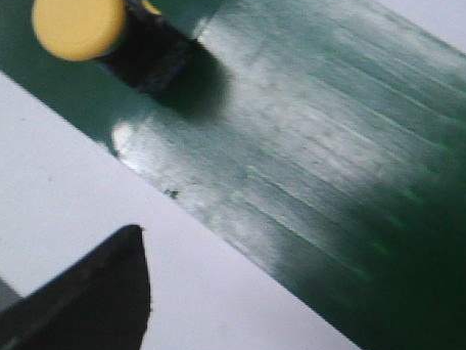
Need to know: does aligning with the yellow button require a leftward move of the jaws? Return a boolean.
true

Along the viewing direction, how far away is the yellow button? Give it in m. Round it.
0.17

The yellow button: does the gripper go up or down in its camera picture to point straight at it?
up

